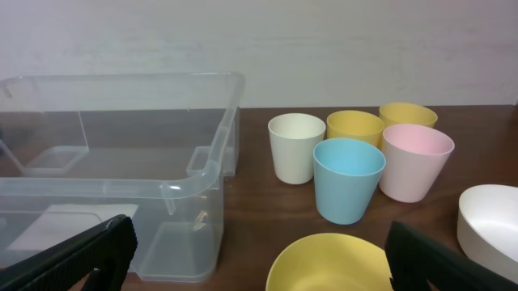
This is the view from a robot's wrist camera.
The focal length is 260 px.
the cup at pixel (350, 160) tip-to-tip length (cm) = 9.9
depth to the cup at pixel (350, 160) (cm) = 32.1
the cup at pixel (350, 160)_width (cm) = 6.4
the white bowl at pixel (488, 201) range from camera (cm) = 29.0
